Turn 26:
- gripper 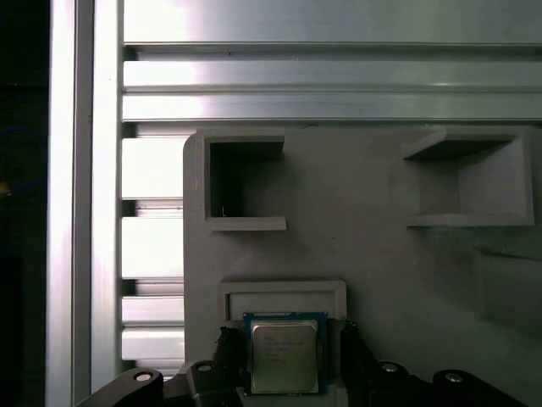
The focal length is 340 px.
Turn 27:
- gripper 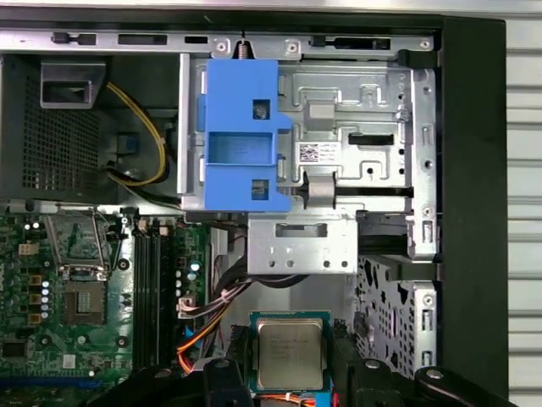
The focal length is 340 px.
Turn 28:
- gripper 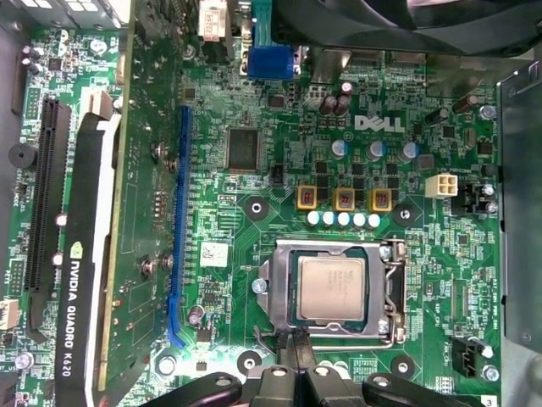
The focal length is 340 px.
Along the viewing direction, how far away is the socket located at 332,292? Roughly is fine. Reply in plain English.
Somewhere near 16 centimeters.

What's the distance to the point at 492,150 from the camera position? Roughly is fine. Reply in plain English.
Somewhere near 17 centimeters.

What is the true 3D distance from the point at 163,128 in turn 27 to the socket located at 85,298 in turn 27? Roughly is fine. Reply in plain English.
Straight line: 18 centimeters.

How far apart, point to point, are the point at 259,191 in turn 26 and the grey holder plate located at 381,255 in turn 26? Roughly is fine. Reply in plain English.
Roughly 7 centimeters in a straight line.

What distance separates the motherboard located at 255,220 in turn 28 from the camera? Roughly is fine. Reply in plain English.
The depth is 17 centimeters.

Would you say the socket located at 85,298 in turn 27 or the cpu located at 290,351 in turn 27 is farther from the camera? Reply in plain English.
The more distant is the socket.

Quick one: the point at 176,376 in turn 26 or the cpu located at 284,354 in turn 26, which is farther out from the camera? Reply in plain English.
The cpu located at 284,354 in turn 26.

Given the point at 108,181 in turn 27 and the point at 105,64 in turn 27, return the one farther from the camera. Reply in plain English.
Farther: the point at 108,181 in turn 27

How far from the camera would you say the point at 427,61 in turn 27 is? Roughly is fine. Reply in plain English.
The camera is 18 centimeters from the point at 427,61 in turn 27.

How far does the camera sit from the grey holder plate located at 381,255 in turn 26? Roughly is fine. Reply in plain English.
Somewhere near 16 centimeters.

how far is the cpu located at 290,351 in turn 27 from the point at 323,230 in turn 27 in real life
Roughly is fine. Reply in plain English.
My estimate is 7 centimeters.

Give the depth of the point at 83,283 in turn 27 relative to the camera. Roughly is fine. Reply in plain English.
About 32 centimeters from the camera.

